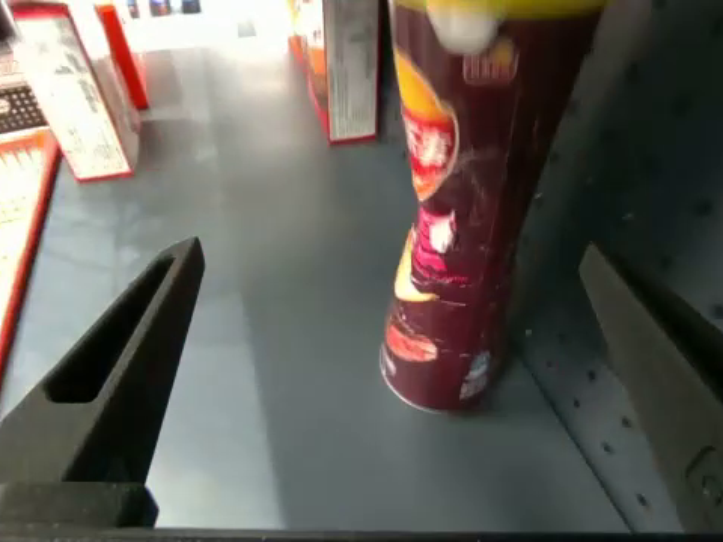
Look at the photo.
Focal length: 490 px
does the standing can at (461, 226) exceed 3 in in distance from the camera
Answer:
yep
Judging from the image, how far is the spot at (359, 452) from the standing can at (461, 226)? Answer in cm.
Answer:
14.6 cm
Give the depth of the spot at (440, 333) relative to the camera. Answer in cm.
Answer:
21.9 cm
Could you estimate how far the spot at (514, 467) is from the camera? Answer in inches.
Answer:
10.1 in
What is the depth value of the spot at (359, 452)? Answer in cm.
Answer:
26.1 cm
